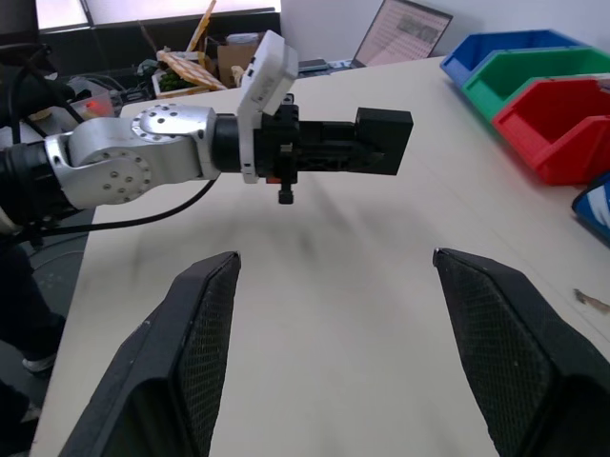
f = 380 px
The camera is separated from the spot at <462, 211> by 0.40 meters.
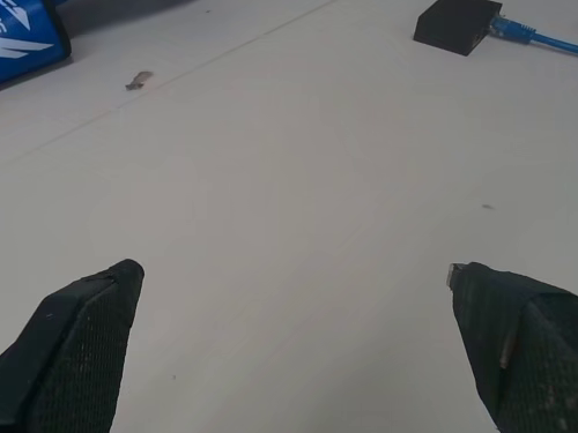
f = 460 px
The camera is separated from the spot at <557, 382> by 0.07 meters.
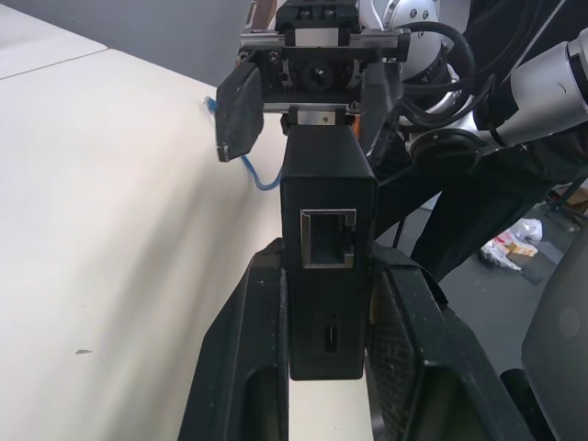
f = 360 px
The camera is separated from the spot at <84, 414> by 0.18 meters.
